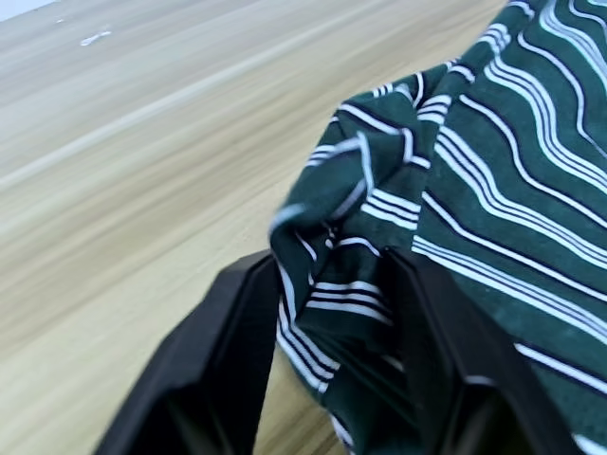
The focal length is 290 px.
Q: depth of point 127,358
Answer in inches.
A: approx. 4.4 inches
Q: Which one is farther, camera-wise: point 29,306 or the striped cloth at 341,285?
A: point 29,306
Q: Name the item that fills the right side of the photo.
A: Dark green striped fabric
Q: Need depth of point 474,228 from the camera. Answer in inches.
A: approx. 4.4 inches
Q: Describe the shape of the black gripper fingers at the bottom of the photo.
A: They are angular and taper towards their tips.
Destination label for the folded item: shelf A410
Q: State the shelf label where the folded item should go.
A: The folded item should go to shelf A410.
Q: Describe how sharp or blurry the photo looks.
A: The photo is somewhat soft, with blur on parts of the fabric and the gripper fingers.
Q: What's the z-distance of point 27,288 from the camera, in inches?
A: approx. 5.3 inches
